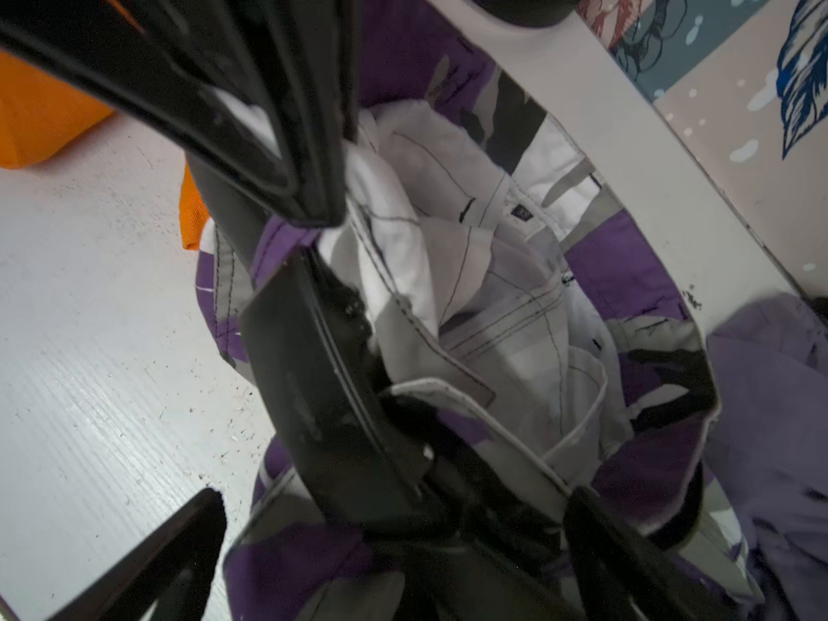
Prompt: For the belt at <324, 386>, what's the left/right correction for the gripper?
Response: left by 0.018 m

Prompt: For the hand to aim right at the belt at <324, 386>, up or down according to its camera?
Response: up

